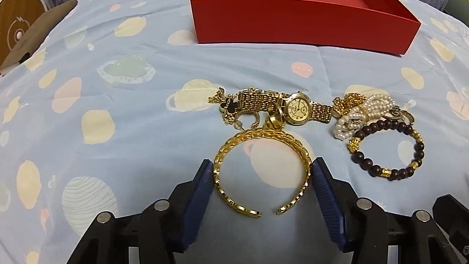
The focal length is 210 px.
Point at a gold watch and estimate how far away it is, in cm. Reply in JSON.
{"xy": [298, 108], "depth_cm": 14.6}
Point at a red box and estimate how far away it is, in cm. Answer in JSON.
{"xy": [292, 7], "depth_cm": 16.6}
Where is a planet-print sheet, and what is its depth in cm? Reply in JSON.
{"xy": [105, 120], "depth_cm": 13.4}
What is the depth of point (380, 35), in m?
0.188
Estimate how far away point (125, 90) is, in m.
0.152
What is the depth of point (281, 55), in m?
0.187
